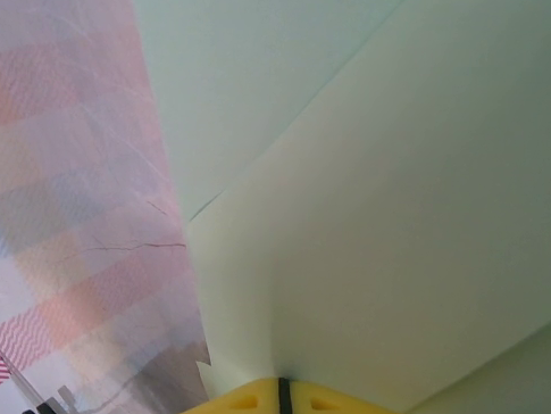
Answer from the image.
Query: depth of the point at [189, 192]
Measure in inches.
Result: 3
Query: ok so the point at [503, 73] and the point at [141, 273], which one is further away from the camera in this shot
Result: point at [141, 273]
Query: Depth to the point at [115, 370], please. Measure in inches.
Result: 8
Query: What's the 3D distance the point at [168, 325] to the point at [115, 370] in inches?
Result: 3
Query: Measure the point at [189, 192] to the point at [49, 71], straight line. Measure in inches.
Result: 2
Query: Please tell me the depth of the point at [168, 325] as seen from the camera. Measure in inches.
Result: 5
